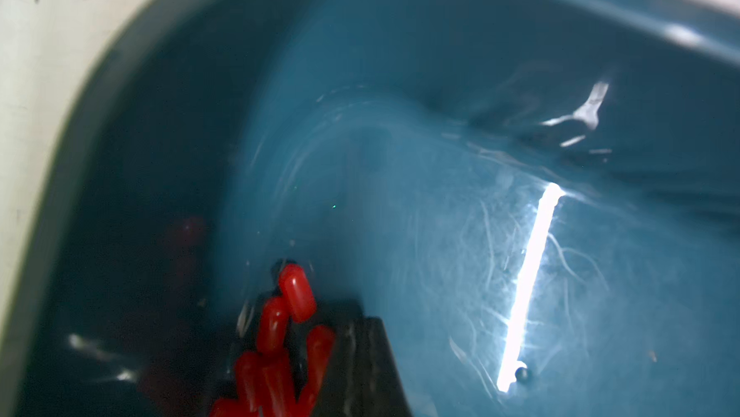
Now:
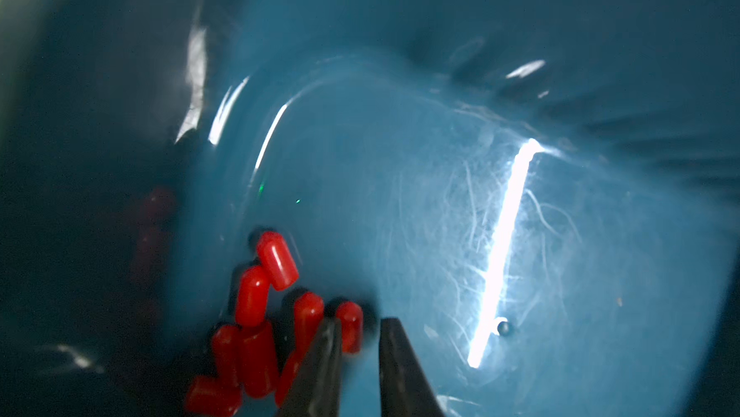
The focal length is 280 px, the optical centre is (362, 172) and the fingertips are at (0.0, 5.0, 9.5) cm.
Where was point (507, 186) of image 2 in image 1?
[528, 229]
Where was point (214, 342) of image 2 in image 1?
[236, 367]
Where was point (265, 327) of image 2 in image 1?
[282, 357]
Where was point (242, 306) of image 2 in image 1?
[262, 335]
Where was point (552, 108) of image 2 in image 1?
[573, 156]
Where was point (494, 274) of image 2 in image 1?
[512, 318]
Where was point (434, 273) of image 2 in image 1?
[449, 313]
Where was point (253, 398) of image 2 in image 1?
out of view
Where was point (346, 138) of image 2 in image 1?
[365, 181]
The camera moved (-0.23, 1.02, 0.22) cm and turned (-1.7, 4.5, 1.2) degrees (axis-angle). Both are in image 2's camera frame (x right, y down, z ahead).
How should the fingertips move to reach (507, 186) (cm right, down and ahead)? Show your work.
In image 1: (528, 229)
Lens distortion: small
With the camera's turn undone = (528, 229) rotated by (1.7, -4.5, -1.2) degrees = (500, 215)
Shift in y = 215 − 186 = 29 px
Pixels from centre = 215 − 172 = 43 px
Depth = (focal length × move down − pixels from centre × move ahead) / shift = (280 × 1.02 − 43 × 0.22) / 29 = (285.6 − 9.46) / 29 = 276.14 / 29 = 9.5 cm
Right of the camera = (x − centre x) × depth / focal length = (507 − 362) × 9.5 / 280 = 4.9 cm
Down from the camera = (y − centre y) × depth / focal length = (186 − 172) × 9.5 / 280 = 0.5 cm
Offset = (right, down, depth) − fingertips = (4.9, 0.5, 9.5) − (0.0, 5.0, 9.5) = (4.9, -4.5, 0.0) cm
If I closed now, would that point be between the fingertips? no
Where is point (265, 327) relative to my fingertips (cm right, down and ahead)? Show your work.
In image 1: (282, 357)
Lens distortion: small
With the camera's turn undone = (282, 357) rotated by (1.7, -4.5, -1.2) degrees = (263, 352)
Shift in y = 352 − 327 = 25 px
Pixels from centre = 352 − 172 = 180 px
Depth = (focal length × move down − pixels from centre × move ahead) / shift = (280 × 1.02 − 180 × 0.22) / 25 = (285.6 − 39.6) / 25 = 246 / 25 = 9.8 cm
Right of the camera ≈ -3.4 cm
Down from the camera ≈ 5.1 cm
Offset = (right, down, depth) − fingertips = (-3.4, 5.1, 9.8) − (0.0, 5.0, 9.5) = (-3.4, 0.1, 0.3) cm
If I closed now, would that point be between the fingertips? maybe
